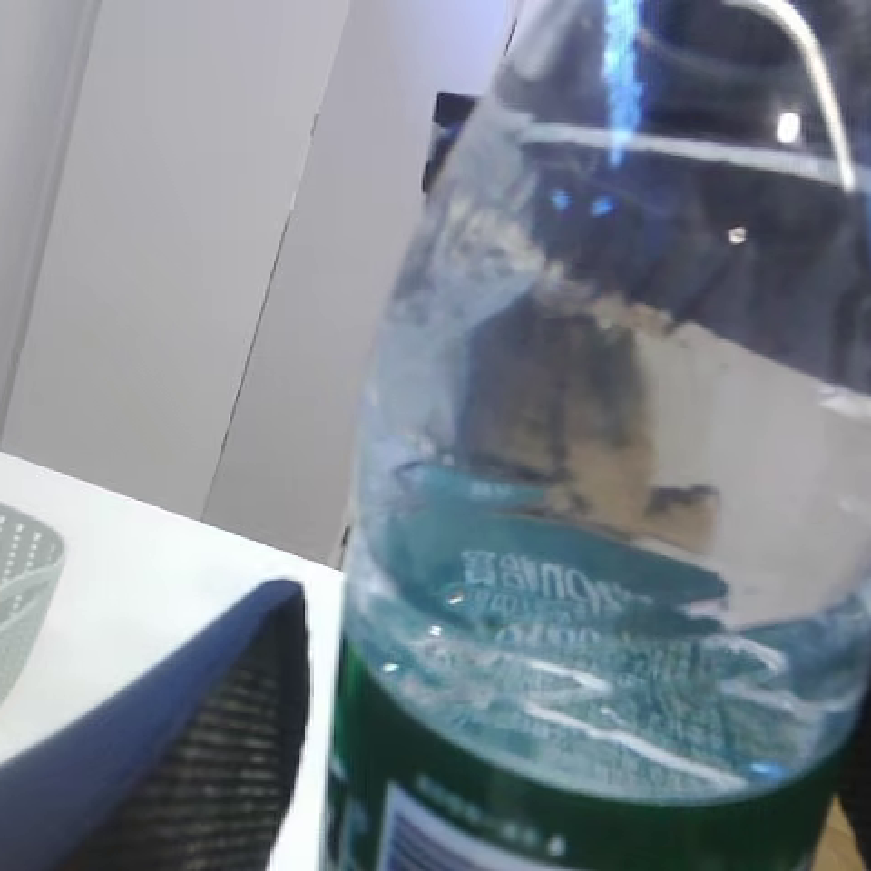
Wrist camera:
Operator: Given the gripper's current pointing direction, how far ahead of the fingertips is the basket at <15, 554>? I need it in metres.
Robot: About 0.30 metres
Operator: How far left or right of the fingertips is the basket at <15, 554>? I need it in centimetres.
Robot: 28 centimetres left
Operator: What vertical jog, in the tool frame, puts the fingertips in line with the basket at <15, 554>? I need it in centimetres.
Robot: 16 centimetres down
